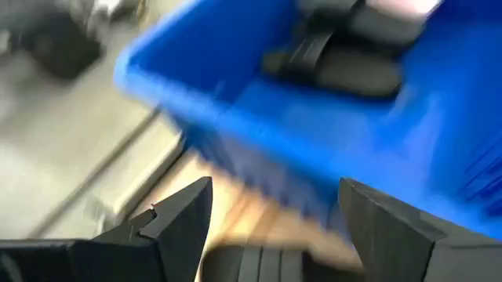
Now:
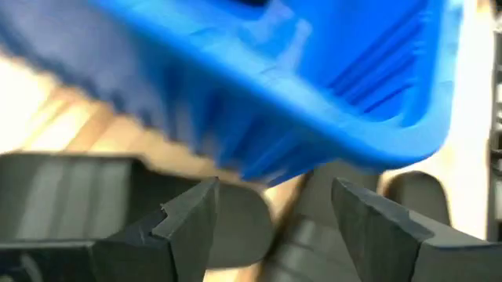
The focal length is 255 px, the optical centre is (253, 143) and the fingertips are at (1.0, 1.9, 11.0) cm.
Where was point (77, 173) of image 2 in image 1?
[263, 262]
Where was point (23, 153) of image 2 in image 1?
[226, 245]
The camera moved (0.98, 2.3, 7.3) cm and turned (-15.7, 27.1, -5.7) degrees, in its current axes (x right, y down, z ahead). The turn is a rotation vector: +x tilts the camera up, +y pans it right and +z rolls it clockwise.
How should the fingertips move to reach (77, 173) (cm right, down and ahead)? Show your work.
In image 1: (263, 262)
Lens distortion: small
Without the rotation = (263, 262) rotated by (15.7, -27.1, 5.7) degrees = (130, 186)
Parallax in x = 130 − 77 = 53 px
Pixels from centre = 130 − 253 = -123 px
Depth = (focal length × move right − pixels from centre × move ahead) / parallax = (255 × 0.98 − (-123) × 7.3) / 53 = (249.9 − (-897.9)) / 53 = 1147.8 / 53 = 21.7 cm
Right of the camera ≈ -15.2 cm
Down from the camera ≈ 2.6 cm
Offset = (right, down, depth) − fingertips = (-15.2, 2.6, 21.7) − (1.0, 1.9, 11.0) = (-16.2, 0.7, 10.7) cm
If I closed now, would that point be between the fingertips? no
